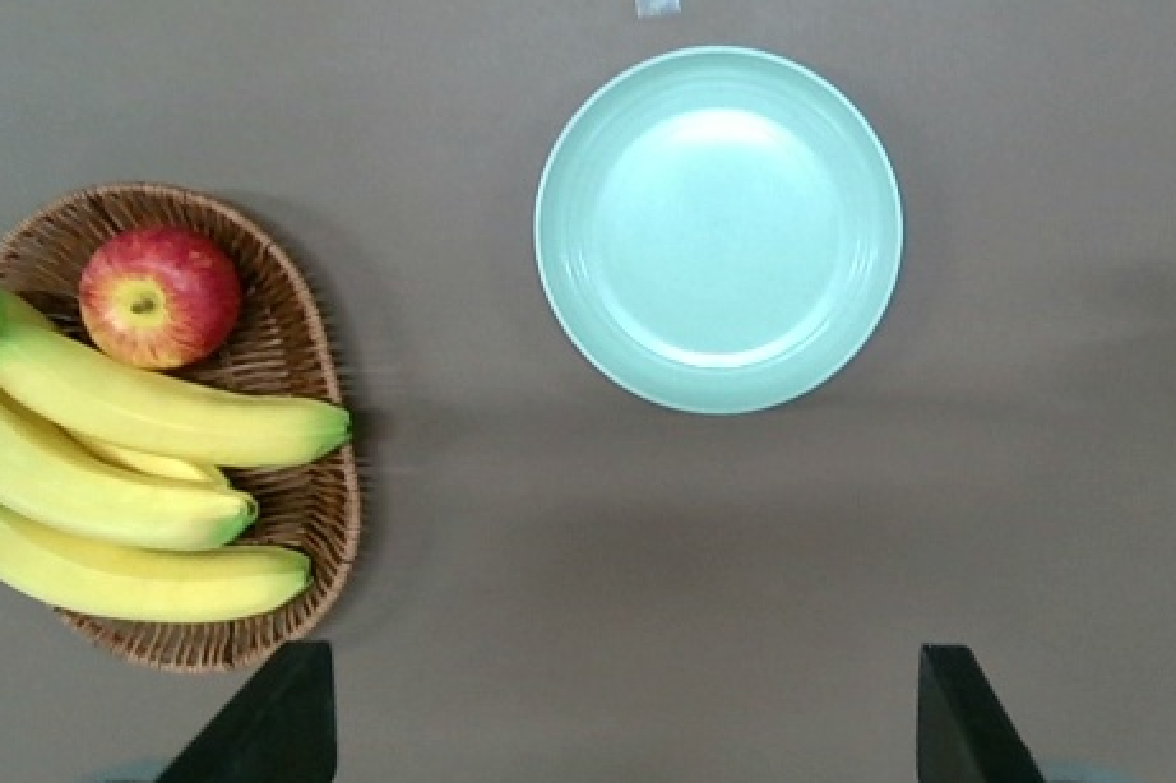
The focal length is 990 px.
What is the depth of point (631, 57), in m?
0.546
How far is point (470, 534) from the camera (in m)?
0.579
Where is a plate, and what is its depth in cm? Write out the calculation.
Pixel: (720, 228)
Endpoints: (534, 230), (901, 230)
Size in the image = 901 - 534 = 367 px
Physical size ~ 19.8 cm
Depth = focal length * physical size / size in the image = 990 * 19.8 / 367 = 53.4 cm
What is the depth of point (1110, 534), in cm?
57.0
